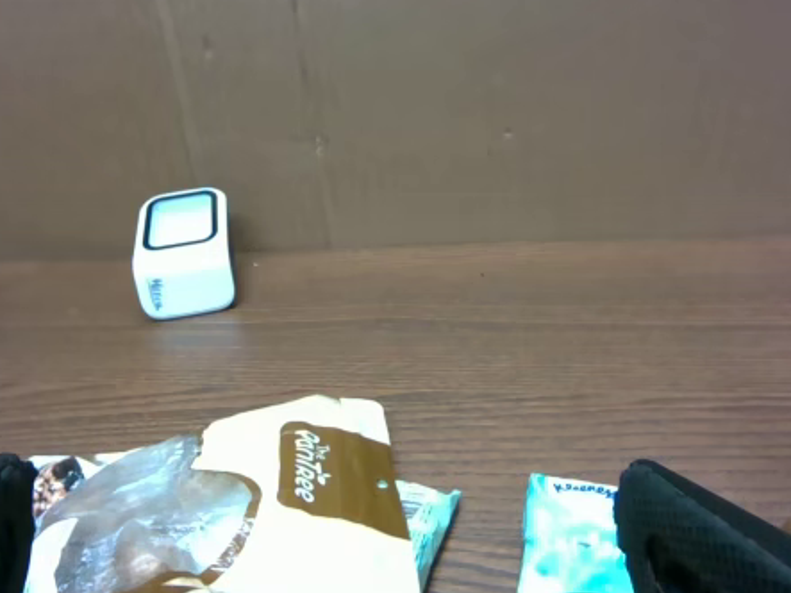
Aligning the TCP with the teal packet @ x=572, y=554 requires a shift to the right.
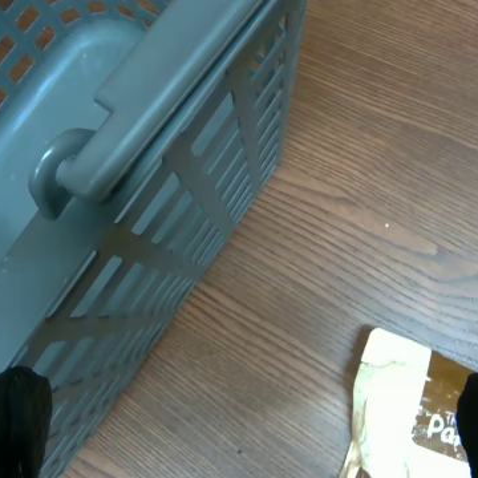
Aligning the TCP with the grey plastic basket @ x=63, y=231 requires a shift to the left.
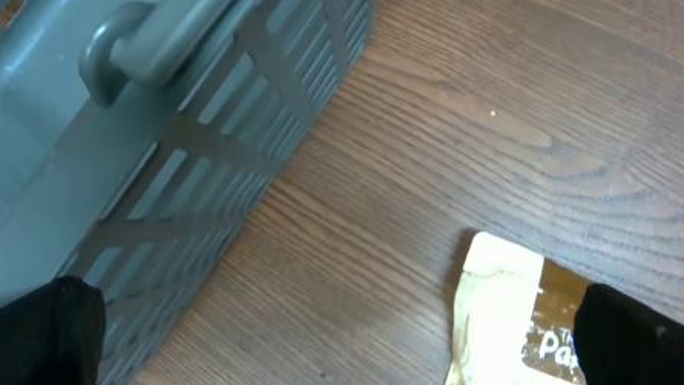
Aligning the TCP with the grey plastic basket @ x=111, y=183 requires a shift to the left.
